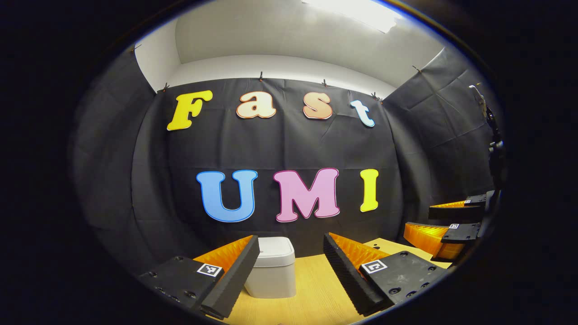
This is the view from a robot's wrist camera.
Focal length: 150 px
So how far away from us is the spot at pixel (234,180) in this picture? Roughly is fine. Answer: It's 67 centimetres away.
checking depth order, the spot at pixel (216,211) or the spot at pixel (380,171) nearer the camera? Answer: The spot at pixel (216,211) is the nearer one.
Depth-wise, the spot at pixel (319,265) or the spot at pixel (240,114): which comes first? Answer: The spot at pixel (319,265).
